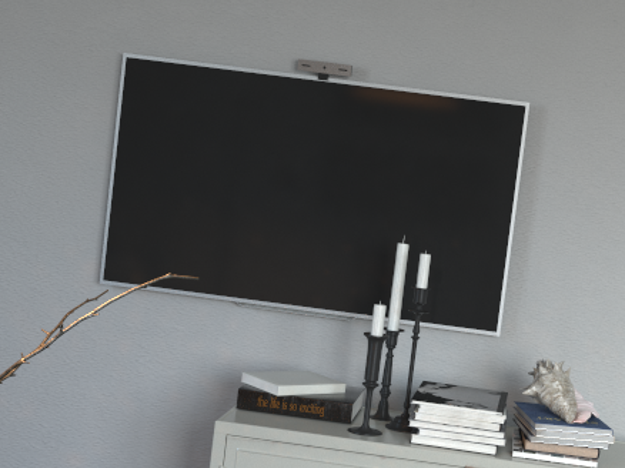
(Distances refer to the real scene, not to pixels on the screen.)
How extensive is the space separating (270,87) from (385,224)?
463mm

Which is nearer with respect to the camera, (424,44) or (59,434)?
(424,44)

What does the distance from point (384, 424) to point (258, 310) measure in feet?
1.76

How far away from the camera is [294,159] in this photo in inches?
130

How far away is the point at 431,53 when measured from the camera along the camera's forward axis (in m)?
3.27

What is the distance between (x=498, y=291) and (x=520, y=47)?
632 millimetres

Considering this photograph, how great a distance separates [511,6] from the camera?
3.23 metres

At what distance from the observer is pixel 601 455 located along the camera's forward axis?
9.60 ft

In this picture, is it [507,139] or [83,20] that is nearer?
[507,139]

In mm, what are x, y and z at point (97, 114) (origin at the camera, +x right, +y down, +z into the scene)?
(-562, -314, 3432)

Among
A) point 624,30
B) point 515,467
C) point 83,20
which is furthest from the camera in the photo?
point 83,20

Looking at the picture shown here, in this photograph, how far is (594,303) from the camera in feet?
10.6

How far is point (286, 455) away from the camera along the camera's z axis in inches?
113

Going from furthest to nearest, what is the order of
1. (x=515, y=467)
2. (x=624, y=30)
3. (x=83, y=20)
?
1. (x=83, y=20)
2. (x=624, y=30)
3. (x=515, y=467)

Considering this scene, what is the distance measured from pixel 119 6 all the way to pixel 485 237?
1.14 m

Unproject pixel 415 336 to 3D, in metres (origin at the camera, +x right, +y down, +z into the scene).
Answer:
(0.25, 0.24, 2.99)

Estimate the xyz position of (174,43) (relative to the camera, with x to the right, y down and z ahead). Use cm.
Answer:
(-36, -50, 339)

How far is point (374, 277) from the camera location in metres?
3.29

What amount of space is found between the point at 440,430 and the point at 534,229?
678 mm

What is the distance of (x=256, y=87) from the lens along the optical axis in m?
3.32

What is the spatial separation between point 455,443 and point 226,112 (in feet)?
3.54

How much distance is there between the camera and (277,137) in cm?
332
